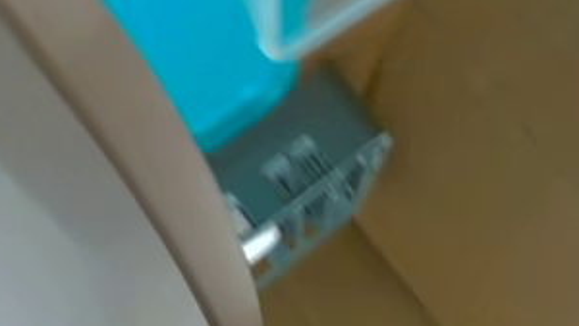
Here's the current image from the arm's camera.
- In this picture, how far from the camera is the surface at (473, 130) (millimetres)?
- Roughly 711 mm
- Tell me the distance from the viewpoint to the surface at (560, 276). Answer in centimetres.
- Roughly 72.8 cm
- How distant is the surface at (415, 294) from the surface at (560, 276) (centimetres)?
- Roughly 46.6 cm
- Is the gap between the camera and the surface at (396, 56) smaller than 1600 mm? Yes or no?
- Yes
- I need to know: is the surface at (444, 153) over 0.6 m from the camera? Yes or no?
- Yes
